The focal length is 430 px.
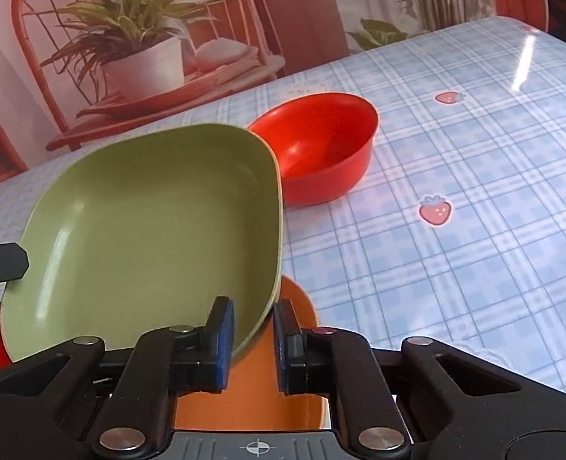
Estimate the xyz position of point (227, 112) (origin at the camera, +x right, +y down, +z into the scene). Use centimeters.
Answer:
(-6.8, -14.7, 53.4)

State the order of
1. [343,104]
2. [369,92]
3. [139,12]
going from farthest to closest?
[139,12]
[369,92]
[343,104]

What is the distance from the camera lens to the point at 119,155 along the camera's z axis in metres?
0.22

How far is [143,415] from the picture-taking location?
0.205 ft

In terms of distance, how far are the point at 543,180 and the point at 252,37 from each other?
53.3 centimetres

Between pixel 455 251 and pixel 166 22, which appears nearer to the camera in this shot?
pixel 455 251

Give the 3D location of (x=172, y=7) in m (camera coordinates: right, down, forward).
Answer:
(-0.172, -0.351, 0.617)

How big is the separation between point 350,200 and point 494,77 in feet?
0.76

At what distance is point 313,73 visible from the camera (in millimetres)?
546

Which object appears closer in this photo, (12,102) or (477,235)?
(477,235)

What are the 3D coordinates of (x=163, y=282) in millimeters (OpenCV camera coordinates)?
(-53, 24, 189)

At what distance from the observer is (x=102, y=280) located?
197 millimetres

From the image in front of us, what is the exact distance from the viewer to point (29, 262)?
189 millimetres

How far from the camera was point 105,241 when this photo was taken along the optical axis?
21.1 cm

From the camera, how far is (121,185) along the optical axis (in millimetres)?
222

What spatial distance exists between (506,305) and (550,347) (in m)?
0.04

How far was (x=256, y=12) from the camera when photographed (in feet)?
2.12

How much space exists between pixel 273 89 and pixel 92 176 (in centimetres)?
37.4

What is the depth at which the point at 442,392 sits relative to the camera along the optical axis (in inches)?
2.75

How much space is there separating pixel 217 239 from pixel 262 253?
0.03 meters

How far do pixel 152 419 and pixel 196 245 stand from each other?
0.14 m

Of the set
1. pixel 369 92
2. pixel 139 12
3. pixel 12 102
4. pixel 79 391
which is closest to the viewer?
pixel 79 391

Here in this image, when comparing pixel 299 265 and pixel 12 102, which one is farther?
pixel 12 102
